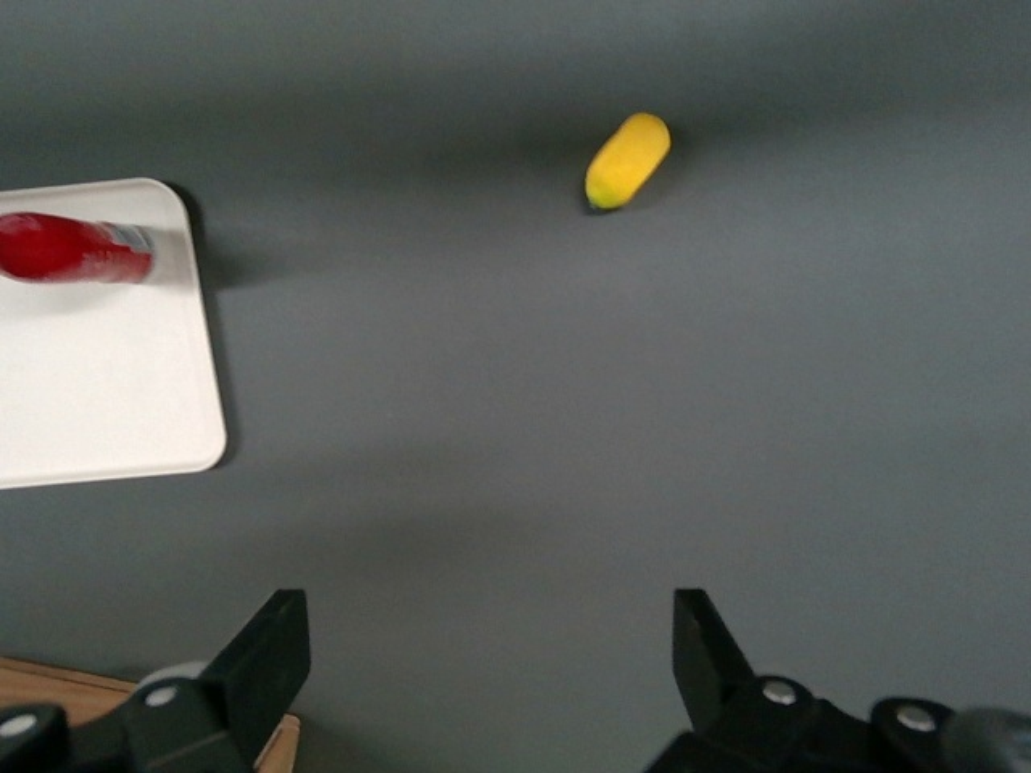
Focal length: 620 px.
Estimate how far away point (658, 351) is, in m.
0.570
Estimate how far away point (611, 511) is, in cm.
59.5
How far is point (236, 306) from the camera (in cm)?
56.6
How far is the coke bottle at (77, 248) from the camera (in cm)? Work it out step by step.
Physical size ≈ 4.5 cm
Opposite edges: (77, 219), (77, 281)
Apparent size = 281 - 219 = 62 px
Distance from the camera = focal length · physical size / apparent size = 620 · 4.5 / 62 = 45.0 cm
